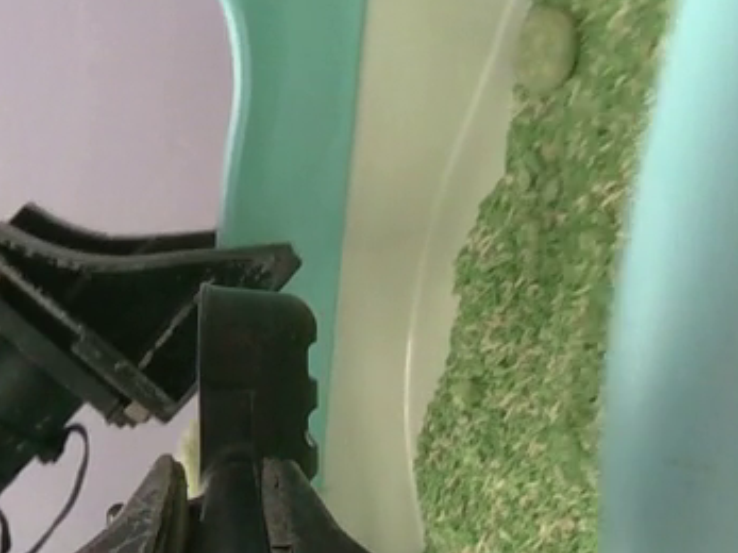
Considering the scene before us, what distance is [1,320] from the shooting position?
30.4cm

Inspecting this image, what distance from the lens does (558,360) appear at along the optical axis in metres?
0.37

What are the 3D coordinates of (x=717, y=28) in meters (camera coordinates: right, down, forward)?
(0.046, -0.033, 0.122)

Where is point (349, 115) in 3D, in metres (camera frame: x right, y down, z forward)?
(-0.010, -0.075, 0.403)

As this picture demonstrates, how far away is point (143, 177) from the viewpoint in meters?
0.67

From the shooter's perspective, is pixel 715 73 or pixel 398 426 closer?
pixel 715 73

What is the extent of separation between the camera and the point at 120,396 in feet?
1.05

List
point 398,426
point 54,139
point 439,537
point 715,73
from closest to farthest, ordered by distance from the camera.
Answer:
point 715,73 < point 439,537 < point 398,426 < point 54,139

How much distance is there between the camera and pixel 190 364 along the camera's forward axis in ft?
1.06

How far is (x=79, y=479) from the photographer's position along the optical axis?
2.265ft

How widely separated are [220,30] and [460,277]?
34.3 cm

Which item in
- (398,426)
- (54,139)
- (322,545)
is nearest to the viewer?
(322,545)

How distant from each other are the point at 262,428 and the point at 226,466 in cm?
3.0

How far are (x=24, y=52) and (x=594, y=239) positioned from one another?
45.5 centimetres

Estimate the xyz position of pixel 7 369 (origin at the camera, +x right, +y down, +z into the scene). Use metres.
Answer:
(-0.146, 0.037, 0.320)

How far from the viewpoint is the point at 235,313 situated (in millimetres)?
183

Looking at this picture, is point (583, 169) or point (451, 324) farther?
point (451, 324)

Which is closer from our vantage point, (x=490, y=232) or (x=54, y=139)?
(x=490, y=232)

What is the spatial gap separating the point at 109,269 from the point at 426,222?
17.5 cm

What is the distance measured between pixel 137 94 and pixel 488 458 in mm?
420

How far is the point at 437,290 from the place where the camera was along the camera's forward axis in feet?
1.43

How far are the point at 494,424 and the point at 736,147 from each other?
0.29 meters

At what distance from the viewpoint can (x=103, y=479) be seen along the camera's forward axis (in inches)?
28.25
